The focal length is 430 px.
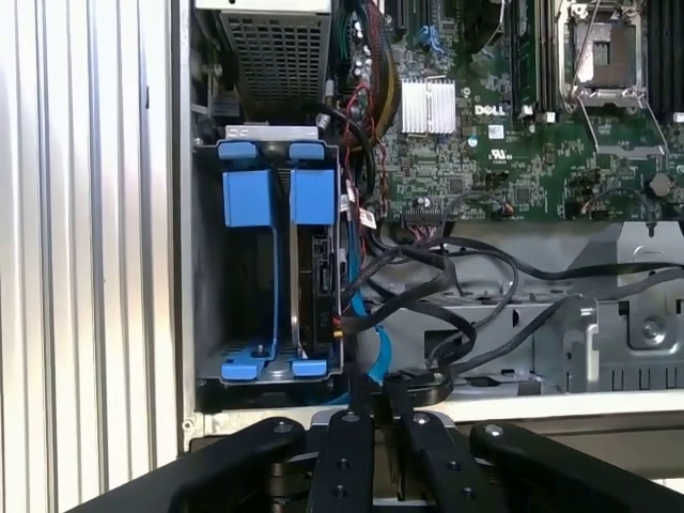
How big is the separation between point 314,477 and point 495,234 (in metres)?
0.325

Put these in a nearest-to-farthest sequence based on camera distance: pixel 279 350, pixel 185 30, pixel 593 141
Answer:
pixel 185 30
pixel 279 350
pixel 593 141

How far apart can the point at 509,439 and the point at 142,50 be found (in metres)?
0.383

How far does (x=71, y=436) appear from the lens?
1.075 feet

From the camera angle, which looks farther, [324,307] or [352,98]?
[352,98]

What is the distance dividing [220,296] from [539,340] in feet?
0.653

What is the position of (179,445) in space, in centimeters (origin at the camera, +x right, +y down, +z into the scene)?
(-7.1, 8.1, 18.5)

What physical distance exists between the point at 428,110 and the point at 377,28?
0.289ft

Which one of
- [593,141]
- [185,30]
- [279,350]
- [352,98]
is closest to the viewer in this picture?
[185,30]

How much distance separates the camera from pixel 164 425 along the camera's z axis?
0.337 metres

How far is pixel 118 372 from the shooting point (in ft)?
1.094

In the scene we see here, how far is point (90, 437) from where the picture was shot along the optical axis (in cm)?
33.0

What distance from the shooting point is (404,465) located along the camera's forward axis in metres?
0.101

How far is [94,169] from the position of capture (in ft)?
1.099

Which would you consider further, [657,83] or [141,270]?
[657,83]

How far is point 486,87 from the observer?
0.353 m

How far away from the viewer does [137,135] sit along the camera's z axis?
0.340 m

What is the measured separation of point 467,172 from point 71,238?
0.324m

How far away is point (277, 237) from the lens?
223 millimetres

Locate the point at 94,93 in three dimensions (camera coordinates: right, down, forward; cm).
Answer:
(-19.8, -13.6, 33.6)

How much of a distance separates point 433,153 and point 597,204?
0.152m

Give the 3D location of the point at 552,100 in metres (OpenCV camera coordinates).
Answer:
(0.173, -0.132, 0.344)

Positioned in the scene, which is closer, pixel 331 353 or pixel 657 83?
pixel 331 353
